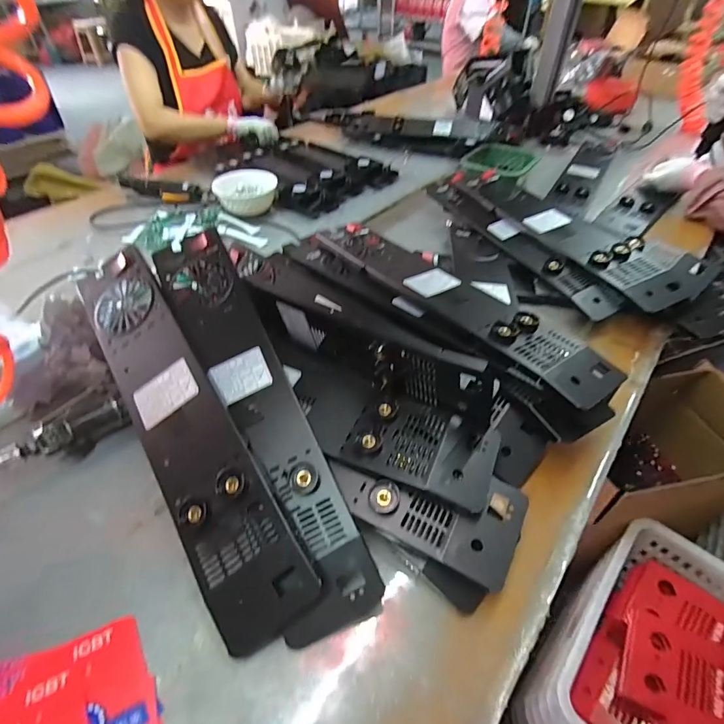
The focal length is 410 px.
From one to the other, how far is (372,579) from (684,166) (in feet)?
3.683

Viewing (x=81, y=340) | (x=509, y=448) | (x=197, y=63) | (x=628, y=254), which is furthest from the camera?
(x=197, y=63)

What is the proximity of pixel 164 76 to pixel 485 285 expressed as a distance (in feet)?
3.835

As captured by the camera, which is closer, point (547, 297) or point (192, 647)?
point (192, 647)

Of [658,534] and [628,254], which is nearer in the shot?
[628,254]

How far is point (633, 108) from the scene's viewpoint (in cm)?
150.5

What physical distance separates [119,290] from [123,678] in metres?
0.425

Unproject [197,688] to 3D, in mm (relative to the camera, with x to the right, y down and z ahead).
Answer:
(-134, 266, 330)

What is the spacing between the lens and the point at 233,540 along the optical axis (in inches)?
14.64

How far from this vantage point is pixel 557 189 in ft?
3.286

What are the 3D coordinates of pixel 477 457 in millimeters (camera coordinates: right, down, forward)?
(116, 97, 409)

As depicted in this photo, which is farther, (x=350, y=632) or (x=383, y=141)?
(x=383, y=141)

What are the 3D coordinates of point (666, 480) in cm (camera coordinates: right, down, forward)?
(81.1, 31.6, 108.0)

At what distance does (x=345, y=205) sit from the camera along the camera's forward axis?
1.016 m

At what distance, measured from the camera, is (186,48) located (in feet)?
4.027

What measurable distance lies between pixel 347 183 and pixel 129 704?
3.337ft

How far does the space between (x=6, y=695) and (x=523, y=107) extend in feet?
6.399

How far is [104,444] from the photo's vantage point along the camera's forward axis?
1.655 ft

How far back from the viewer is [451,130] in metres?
1.315

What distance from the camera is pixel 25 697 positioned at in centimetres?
32.4

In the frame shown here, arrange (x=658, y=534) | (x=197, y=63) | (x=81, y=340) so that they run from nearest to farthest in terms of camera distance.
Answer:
(x=81, y=340) < (x=658, y=534) < (x=197, y=63)

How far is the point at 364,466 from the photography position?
16.40 inches

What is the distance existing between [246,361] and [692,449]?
1.146m
